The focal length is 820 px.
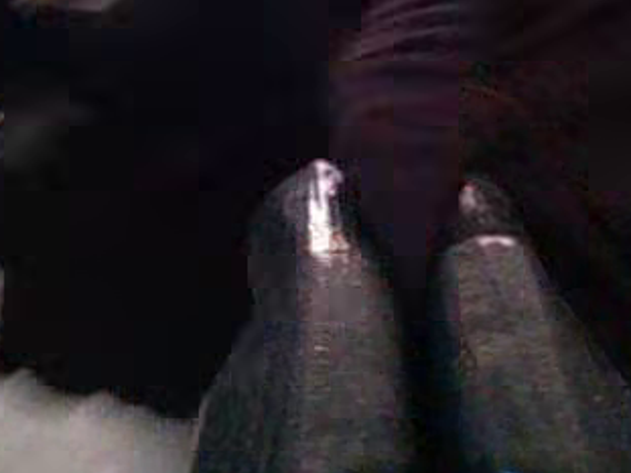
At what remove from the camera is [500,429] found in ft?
0.20

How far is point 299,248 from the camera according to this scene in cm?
7.3

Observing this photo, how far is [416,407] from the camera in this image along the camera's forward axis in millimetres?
66

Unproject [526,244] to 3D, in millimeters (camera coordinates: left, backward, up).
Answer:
(-18, -71, -1)

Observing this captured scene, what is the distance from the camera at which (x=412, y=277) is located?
7.3 cm

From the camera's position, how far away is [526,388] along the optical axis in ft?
0.20

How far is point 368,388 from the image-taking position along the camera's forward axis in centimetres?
6.2

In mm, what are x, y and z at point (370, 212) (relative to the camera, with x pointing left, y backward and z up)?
(-5, -78, 2)

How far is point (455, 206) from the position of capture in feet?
0.25

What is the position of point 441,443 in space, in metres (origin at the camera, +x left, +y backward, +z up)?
(-0.009, -0.064, -0.015)

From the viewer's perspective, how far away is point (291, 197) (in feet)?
0.26

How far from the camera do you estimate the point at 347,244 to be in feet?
0.24
